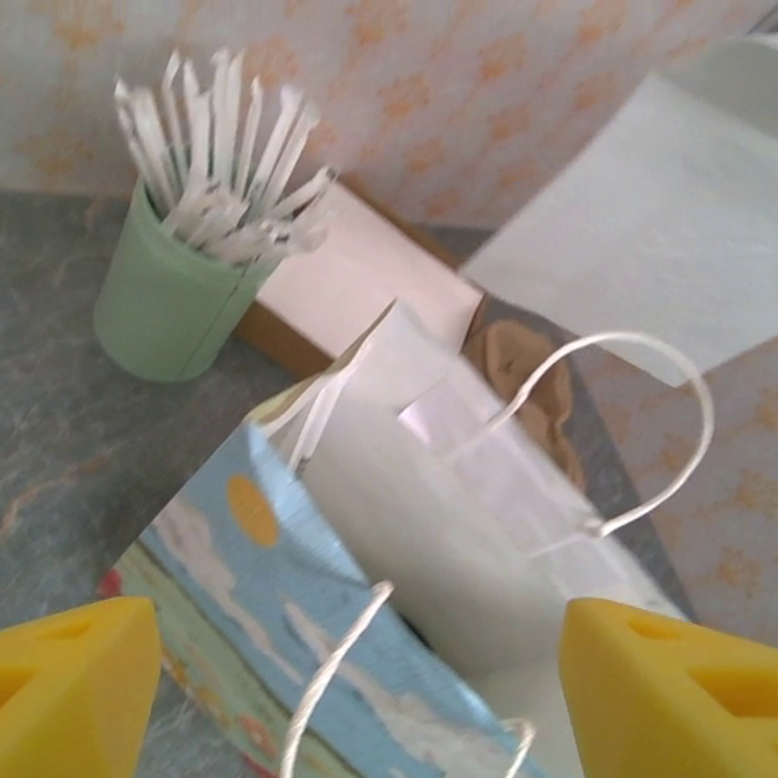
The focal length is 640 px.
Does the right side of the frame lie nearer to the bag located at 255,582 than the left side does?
no

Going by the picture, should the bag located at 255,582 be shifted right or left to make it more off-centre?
left

